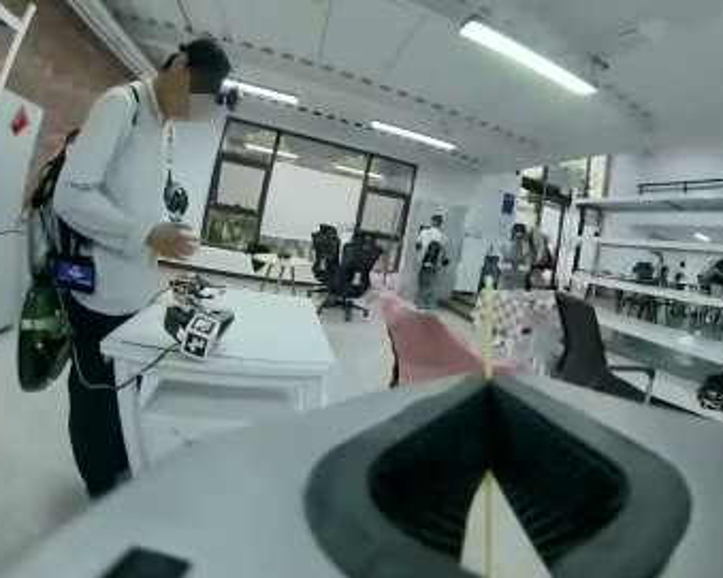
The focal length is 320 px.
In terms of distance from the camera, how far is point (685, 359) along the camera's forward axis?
82.64 inches

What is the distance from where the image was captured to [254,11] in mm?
2349

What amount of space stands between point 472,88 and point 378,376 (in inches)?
116.38

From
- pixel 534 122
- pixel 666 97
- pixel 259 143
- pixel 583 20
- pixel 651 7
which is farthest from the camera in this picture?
pixel 259 143

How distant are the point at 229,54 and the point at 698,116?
500.0 centimetres

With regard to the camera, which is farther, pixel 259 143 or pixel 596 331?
pixel 259 143

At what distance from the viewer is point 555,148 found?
3637 mm

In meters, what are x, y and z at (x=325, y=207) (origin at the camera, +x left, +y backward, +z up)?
(0.581, -4.997, 1.205)

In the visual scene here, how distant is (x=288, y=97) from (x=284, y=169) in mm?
1355

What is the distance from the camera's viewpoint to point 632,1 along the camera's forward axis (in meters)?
0.962

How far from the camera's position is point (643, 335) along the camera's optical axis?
201.8 centimetres

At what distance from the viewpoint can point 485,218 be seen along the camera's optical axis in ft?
15.360

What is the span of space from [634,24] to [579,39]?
45.0cm

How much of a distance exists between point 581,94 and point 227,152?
4853mm

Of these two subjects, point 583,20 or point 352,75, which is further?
point 352,75

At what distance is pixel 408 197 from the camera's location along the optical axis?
4869 mm

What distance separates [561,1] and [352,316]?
3.850 m

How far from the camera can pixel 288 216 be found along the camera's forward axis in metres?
5.055

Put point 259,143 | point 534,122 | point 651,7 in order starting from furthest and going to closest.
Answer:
point 259,143 → point 534,122 → point 651,7

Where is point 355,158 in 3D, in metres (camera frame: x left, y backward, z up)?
(0.172, -4.748, 1.929)

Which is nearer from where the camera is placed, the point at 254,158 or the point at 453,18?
the point at 453,18

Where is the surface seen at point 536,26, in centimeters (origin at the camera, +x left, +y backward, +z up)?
(-110.9, -157.4, 186.8)

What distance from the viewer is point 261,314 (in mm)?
1269
